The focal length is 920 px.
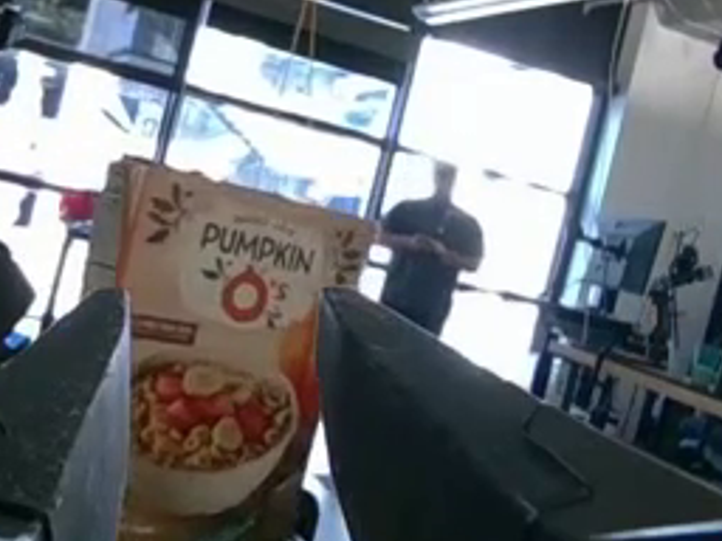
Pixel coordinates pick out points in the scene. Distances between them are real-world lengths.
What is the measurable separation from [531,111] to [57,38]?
273.2cm

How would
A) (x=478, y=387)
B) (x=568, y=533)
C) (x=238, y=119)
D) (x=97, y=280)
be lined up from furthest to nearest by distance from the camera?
(x=238, y=119), (x=97, y=280), (x=478, y=387), (x=568, y=533)

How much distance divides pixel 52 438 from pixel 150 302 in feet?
2.08

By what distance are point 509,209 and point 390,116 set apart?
2.850ft

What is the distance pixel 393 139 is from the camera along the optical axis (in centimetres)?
533.0

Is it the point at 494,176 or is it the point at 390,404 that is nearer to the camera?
the point at 390,404

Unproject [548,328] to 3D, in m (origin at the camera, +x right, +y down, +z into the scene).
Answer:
(1.013, 0.312, 5.546)

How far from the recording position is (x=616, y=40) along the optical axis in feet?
18.47

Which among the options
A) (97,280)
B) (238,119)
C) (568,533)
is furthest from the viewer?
(238,119)

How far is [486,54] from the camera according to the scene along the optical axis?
542.6 centimetres

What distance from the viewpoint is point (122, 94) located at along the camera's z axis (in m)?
4.69

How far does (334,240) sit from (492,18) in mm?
4908

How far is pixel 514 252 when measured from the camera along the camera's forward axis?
18.337 ft

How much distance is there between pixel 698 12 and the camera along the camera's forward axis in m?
5.42

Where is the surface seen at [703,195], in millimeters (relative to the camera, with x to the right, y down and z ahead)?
(1824, -426, 5493)

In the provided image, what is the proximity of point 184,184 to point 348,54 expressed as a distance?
465.1cm

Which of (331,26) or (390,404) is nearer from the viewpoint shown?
(390,404)

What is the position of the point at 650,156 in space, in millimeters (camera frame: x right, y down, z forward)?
(1545, -642, 5444)

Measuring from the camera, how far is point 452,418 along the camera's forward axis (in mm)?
78

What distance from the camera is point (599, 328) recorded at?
16.211ft

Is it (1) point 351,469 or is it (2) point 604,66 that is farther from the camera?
(2) point 604,66

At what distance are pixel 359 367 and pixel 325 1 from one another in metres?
5.22

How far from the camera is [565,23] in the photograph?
557.3 cm
